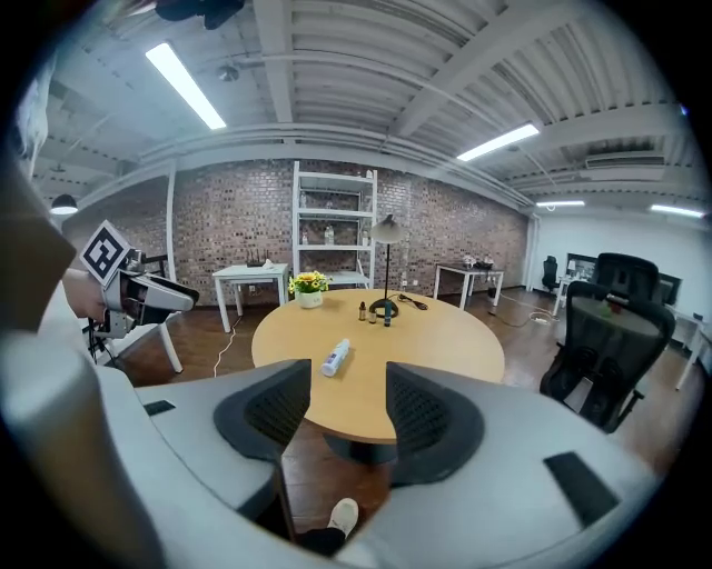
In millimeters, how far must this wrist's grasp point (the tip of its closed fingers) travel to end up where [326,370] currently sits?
343

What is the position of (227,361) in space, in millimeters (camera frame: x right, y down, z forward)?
(-1221, 821, 1317)

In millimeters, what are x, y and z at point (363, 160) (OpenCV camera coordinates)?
(178, -1940, 2435)

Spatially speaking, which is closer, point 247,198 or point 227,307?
point 247,198

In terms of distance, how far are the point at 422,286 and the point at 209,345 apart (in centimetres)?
347.0

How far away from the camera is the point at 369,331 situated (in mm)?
632

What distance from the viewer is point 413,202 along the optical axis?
2.787 metres

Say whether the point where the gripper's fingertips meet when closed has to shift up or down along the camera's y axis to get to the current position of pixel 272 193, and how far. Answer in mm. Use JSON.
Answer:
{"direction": "up", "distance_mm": 1334}

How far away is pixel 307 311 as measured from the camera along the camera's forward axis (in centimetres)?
79.8

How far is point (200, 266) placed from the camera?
217.0 centimetres

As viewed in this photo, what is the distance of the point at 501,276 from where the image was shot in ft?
8.795

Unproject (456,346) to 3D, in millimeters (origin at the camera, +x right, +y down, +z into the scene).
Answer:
(370, 242, 516)

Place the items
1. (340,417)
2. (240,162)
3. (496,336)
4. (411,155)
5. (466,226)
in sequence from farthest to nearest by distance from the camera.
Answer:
(466,226) > (411,155) > (240,162) > (496,336) > (340,417)

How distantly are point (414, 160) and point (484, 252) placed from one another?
2693 millimetres

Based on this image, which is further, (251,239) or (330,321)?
(251,239)

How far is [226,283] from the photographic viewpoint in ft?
7.714

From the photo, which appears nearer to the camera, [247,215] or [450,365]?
[450,365]

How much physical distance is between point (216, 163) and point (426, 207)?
371.7 cm

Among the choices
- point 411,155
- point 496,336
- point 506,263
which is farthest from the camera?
point 506,263

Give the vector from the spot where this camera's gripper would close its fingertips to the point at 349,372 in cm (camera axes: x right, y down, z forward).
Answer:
(0.0, 20.1, 30.7)

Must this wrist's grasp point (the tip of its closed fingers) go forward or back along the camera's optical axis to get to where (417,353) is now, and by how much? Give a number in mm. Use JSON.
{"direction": "forward", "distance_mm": 385}

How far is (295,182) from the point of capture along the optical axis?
5.552 ft

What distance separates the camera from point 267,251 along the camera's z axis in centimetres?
239.8

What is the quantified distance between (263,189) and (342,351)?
2701 mm

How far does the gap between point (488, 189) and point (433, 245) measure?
7.492 feet

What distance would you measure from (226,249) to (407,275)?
3.114 m

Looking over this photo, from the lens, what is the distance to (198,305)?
2.257 m
